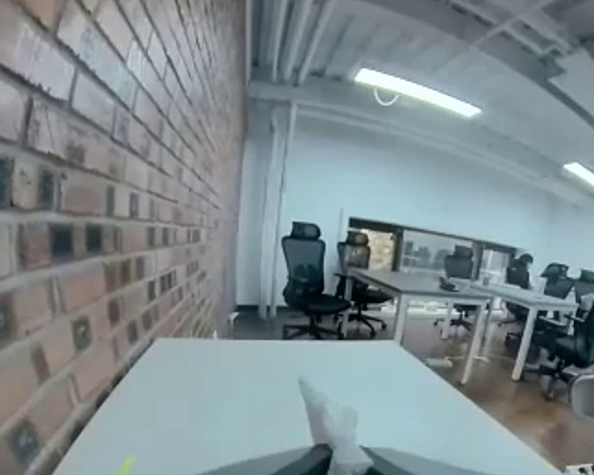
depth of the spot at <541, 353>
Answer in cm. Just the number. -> 204.6
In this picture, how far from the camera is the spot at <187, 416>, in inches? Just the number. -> 12.5
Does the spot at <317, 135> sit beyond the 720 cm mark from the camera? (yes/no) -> No
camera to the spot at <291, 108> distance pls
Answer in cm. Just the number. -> 302.0
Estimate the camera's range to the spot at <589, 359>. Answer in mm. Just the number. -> 1283
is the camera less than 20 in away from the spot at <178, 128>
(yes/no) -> No
